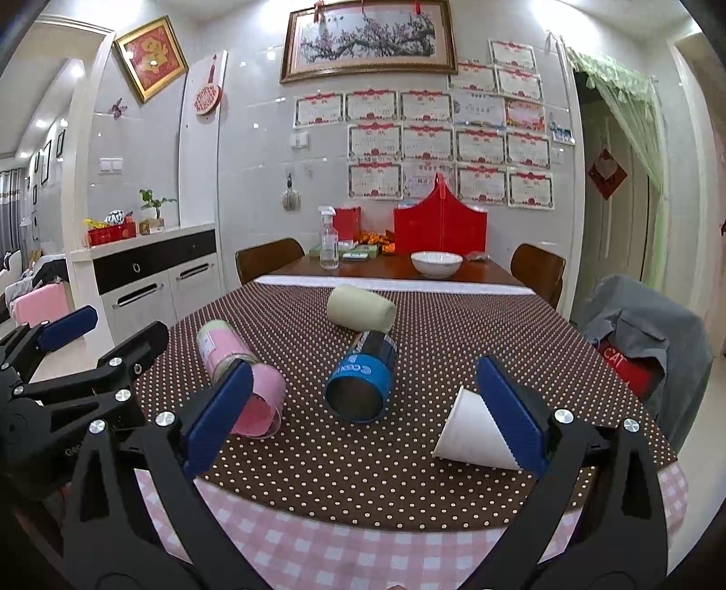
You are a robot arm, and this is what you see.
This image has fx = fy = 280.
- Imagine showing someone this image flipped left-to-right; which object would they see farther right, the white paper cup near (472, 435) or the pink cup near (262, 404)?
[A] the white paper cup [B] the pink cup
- B
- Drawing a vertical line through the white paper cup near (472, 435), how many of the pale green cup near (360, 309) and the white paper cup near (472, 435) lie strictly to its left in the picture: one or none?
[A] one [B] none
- A
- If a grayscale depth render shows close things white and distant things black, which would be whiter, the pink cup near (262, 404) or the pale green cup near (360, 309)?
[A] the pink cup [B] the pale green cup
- A
